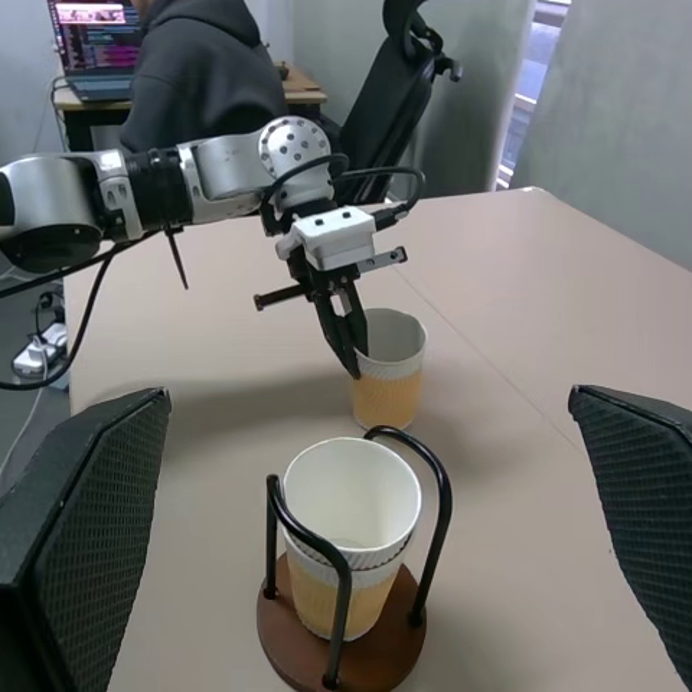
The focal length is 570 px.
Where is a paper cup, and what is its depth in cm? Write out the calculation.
Location: (387, 389)
Endpoints: (359, 367), (421, 373)
Size in the image = √((421 - 359)² + (373 - 367)²) = 62 px
True size ≈ 4.9 cm
Depth = focal length × true size / size in the image = 570 × 4.9 / 62 = 45.0 cm
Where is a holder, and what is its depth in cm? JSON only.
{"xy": [387, 652], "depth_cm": 31.6}
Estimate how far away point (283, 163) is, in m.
0.409
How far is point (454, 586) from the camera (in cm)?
35.6
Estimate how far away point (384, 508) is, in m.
0.313
